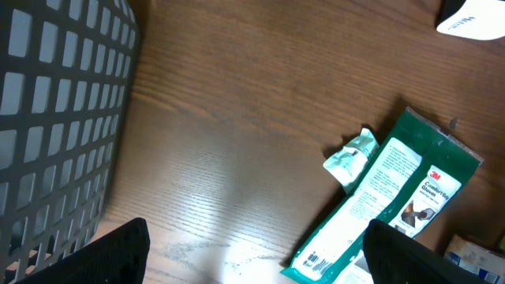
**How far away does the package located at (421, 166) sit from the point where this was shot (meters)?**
Around 0.339 m

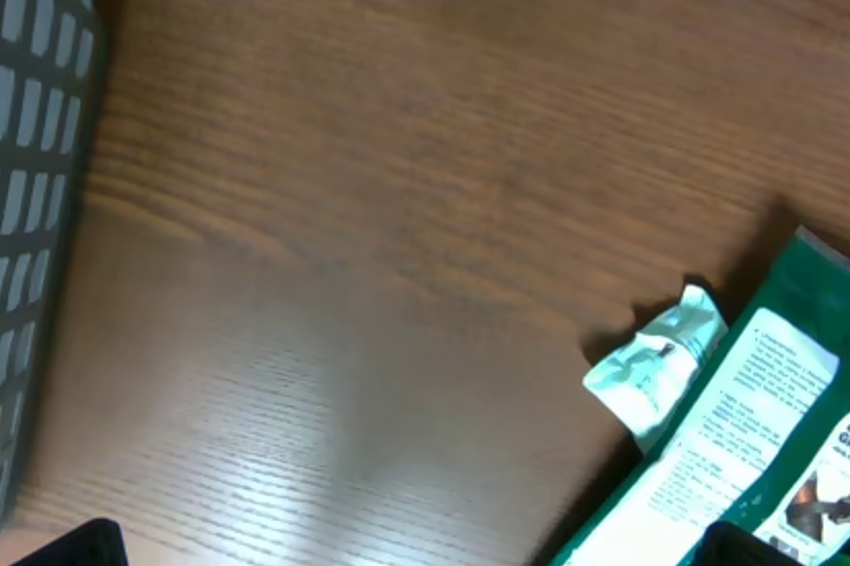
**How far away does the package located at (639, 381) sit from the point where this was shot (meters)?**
Around 0.356 m

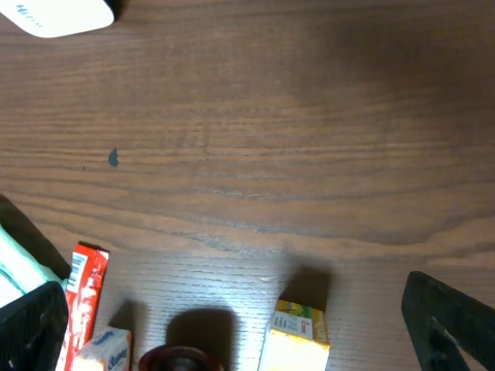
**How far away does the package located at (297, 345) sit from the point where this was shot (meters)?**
Around 0.208 m

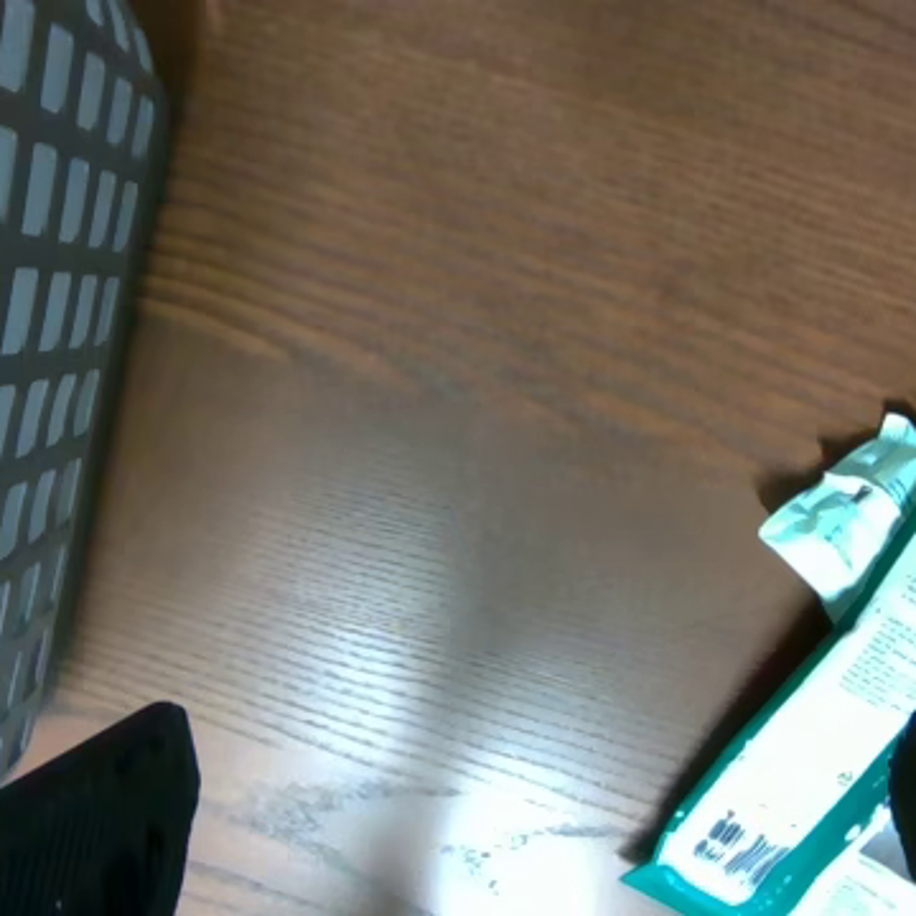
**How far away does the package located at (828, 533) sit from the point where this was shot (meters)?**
Around 0.356 m

